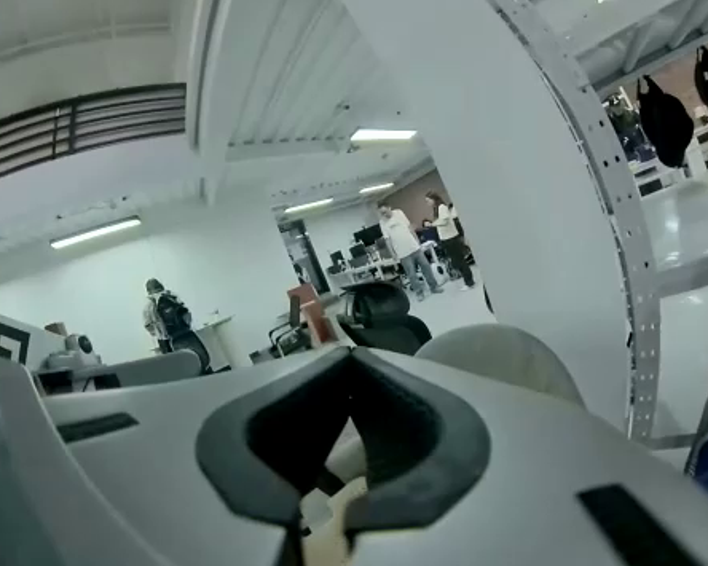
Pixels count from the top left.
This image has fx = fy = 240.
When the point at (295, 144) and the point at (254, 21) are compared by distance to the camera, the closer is the point at (254, 21).
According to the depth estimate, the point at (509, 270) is 1.2 ft from the camera.
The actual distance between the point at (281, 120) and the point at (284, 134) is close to 1.0 ft.
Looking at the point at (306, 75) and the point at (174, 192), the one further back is the point at (174, 192).
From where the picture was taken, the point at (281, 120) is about 7.3 ft away.
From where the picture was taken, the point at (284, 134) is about 8.3 ft away.
